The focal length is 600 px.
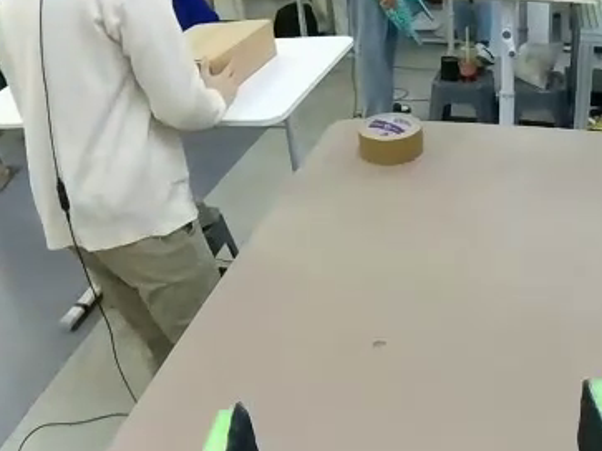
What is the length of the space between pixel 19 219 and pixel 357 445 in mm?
2759

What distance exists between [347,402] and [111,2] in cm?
70.9

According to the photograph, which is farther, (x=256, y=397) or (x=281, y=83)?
(x=281, y=83)

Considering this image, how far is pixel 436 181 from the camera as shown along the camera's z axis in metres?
0.941

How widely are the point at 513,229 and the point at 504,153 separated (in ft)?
0.758

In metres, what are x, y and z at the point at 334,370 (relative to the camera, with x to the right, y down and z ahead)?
(0.035, 0.159, 0.648)

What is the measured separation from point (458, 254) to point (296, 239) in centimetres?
23.2

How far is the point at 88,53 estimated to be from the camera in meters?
0.937

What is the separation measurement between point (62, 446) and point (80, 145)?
3.660 feet

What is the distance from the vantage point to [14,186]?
319.7 centimetres

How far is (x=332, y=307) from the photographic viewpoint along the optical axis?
0.732 m

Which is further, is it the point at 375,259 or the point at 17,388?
the point at 17,388

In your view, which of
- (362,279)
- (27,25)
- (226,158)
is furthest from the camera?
(226,158)

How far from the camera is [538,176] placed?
2.983 ft

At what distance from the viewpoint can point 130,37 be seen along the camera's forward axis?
3.044ft

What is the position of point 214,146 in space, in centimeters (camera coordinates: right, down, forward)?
(-46.4, -41.9, 318.4)

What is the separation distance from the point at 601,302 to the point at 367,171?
0.458m

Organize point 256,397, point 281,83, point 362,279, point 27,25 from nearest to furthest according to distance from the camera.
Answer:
point 256,397, point 362,279, point 27,25, point 281,83

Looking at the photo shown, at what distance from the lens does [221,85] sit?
4.523 feet

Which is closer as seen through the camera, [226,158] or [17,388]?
[17,388]

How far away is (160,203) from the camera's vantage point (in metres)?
1.104

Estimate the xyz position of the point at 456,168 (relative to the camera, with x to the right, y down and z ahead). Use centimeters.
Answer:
(25.5, -9.5, 96.5)

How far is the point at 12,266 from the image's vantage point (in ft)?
8.306
